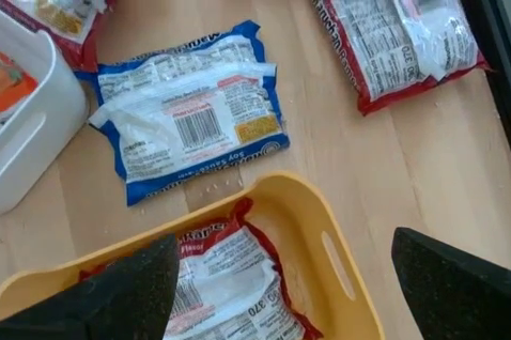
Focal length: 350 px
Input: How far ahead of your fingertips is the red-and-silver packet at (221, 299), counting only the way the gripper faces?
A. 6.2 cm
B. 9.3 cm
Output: B
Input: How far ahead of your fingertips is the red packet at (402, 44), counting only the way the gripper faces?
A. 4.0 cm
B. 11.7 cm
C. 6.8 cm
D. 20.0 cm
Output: D
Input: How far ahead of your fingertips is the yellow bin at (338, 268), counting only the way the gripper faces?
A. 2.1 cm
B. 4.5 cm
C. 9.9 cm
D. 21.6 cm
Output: C
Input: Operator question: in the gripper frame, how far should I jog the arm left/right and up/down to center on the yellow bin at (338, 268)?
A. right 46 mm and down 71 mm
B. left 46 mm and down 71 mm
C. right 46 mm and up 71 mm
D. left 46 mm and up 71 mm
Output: A
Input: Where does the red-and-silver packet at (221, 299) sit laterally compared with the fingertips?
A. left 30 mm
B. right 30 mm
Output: A
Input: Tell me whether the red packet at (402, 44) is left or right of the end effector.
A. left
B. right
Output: B
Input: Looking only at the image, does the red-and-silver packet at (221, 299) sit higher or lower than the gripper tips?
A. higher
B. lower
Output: B
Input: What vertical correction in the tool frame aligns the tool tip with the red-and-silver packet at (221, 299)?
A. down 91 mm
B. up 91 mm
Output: A
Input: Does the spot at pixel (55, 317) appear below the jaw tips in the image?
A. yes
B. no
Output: A
